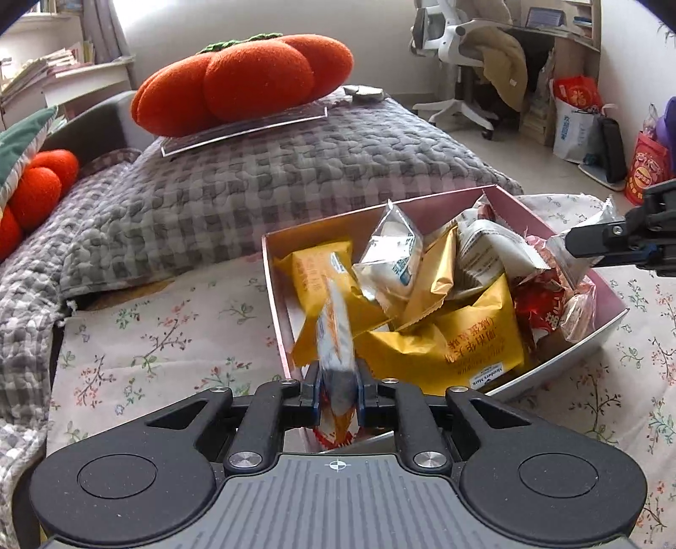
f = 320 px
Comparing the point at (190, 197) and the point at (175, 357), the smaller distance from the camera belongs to the point at (175, 357).
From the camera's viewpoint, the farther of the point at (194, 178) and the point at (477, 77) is the point at (477, 77).
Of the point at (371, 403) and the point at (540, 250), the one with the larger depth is the point at (540, 250).
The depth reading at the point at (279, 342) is 185 mm.
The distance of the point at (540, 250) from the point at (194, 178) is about 347 mm.
